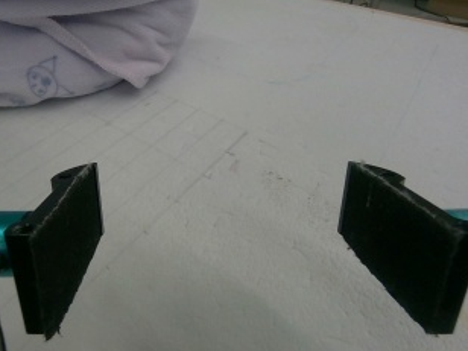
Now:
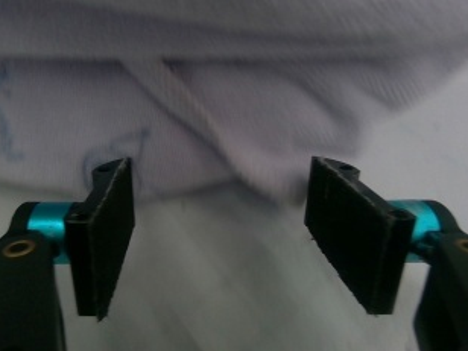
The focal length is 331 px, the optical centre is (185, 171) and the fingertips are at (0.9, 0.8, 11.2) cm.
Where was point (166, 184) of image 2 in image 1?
[71, 84]
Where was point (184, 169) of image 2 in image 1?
[78, 75]
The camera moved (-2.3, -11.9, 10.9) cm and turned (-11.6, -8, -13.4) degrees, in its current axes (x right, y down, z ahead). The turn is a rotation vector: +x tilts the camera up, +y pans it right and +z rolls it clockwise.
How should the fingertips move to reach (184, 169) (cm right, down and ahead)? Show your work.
Match in image 1: (78, 75)
Lens distortion: small
Corrected for the turn = (78, 75) rotated by (11.6, 8, 13.4) degrees = (154, -17)
Disparity in y = -17 - 169 = -186 px
Pixels from centre = -17 - 171 = -188 px
Depth = (focal length * move down - pixels from centre * move ahead) / disparity = (331 * (-11.9) - (-188) * 10.9) / (-186) = (-3938.9 - (-2049.2)) / (-186) = -1889.7 / (-186) = 10.2 cm
Right of the camera = (x - centre x) * depth / focal length = (184 - 185) * 10.2 / 331 = 0.0 cm
Down from the camera = (y - centre y) * depth / focal length = (169 - 171) * 10.2 / 331 = -0.1 cm
From the fingertips = (right, down, depth) - fingertips = (0.0, -0.1, 10.2) - (0.9, 0.8, 11.2) = (-0.9, -0.9, -1.0) cm
Is that point where the fingertips would close? maybe
